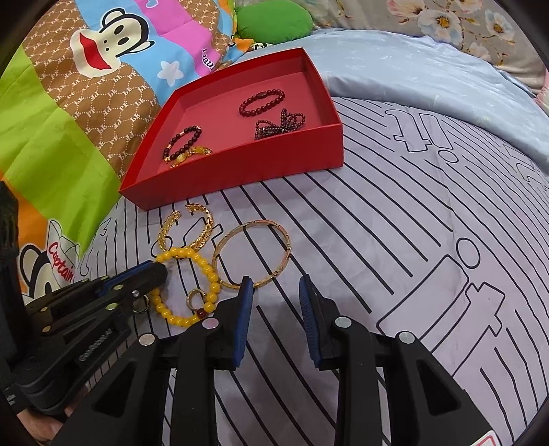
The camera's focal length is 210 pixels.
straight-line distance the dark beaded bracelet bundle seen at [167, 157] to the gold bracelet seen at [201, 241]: 169 mm
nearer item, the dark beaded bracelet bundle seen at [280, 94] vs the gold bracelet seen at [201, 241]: the gold bracelet
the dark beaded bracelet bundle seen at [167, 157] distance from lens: 260 mm
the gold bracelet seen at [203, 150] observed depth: 239 mm
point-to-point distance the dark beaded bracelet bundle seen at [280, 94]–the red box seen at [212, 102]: 136 mm
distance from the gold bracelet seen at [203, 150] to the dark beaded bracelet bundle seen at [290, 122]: 110 mm
